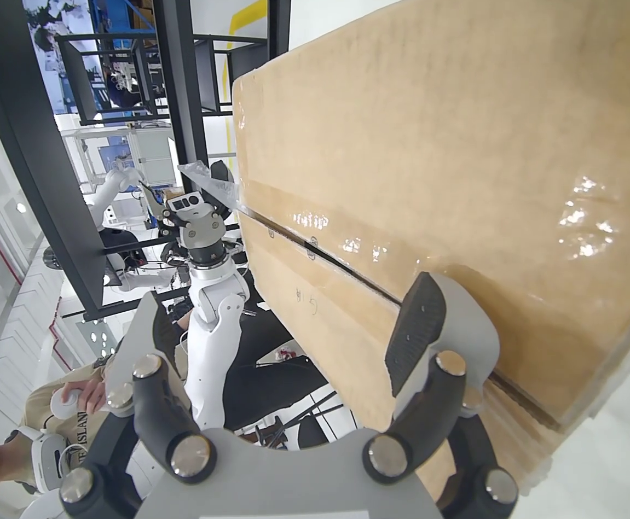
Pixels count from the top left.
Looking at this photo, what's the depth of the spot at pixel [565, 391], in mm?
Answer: That's 76 mm.
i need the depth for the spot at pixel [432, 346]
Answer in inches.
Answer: That's 3.0 in.
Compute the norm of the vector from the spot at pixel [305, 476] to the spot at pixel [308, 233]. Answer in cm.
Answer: ~15.4 cm
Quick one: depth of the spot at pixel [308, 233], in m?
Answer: The spot at pixel [308, 233] sits about 0.193 m away.
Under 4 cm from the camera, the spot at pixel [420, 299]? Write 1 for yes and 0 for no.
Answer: 0
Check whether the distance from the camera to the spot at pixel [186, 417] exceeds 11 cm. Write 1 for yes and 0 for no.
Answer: 0
